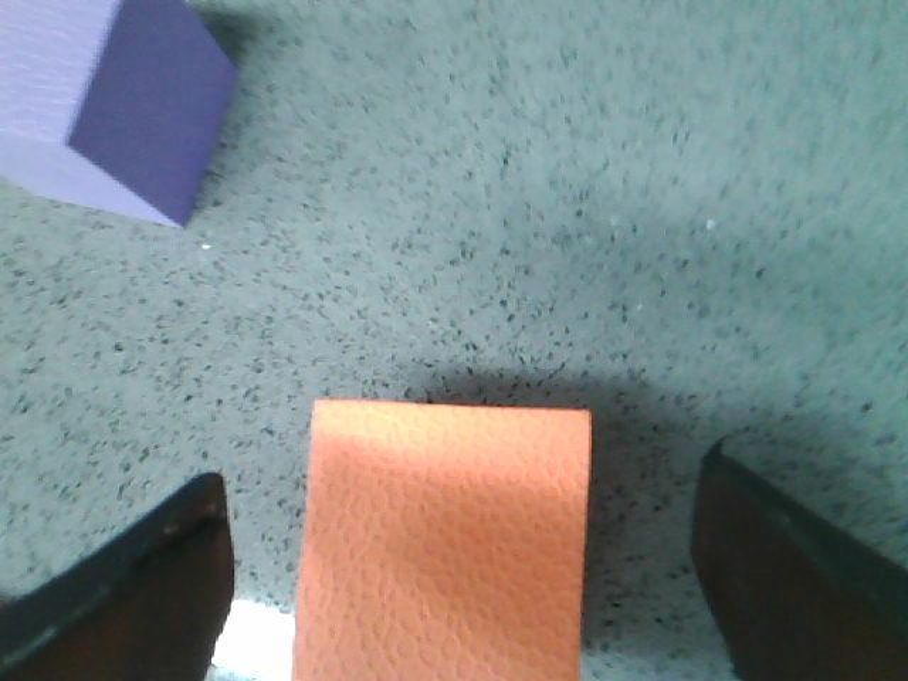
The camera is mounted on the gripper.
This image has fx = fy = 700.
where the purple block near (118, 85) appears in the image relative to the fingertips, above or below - above
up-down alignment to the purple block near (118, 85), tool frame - 2.5 in up
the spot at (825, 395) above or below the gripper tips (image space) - above
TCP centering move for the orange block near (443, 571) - 0.2 in left, 1.0 in down
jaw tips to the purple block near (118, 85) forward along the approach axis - 3.9 in
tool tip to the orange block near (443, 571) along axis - 0.6 in
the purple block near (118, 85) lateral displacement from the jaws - 3.6 in left
